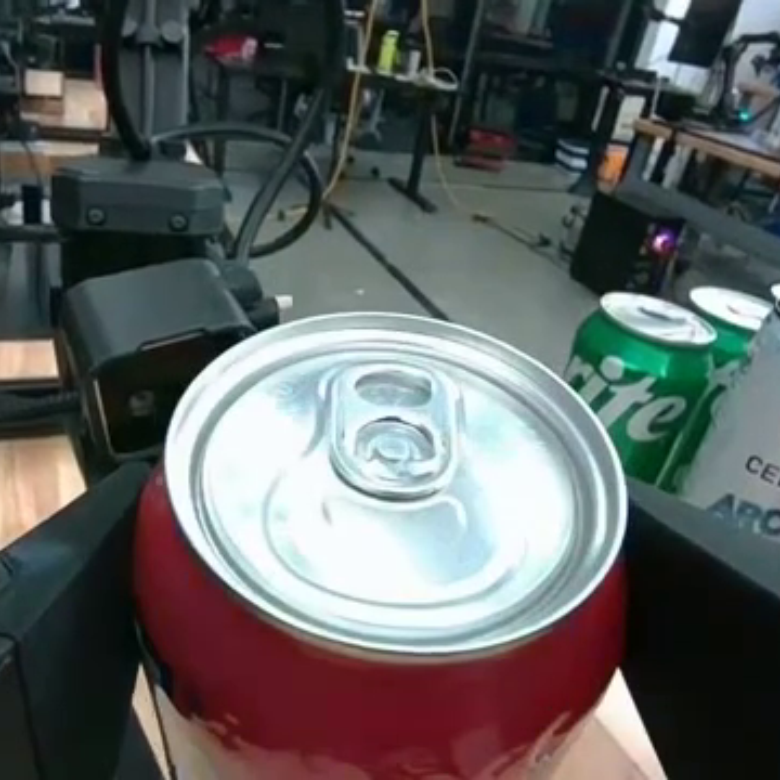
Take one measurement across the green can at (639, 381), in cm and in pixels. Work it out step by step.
Real size ≈ 6.0 cm
Edge pixels: (572, 346), (690, 409)
Size in the image = √((690 − 572)² + (409 − 346)²) = 134 px
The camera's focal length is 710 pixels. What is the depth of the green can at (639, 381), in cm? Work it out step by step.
Depth = focal length × real size ÷ size in the image = 710 × 6.0 ÷ 134 = 31.8 cm
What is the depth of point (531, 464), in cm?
8.3
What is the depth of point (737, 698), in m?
0.072
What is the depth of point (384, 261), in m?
3.536
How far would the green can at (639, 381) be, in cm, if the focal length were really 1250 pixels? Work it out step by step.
Depth = focal length × real size ÷ size in the image = 1250 × 6.0 ÷ 134 = 56.0 cm
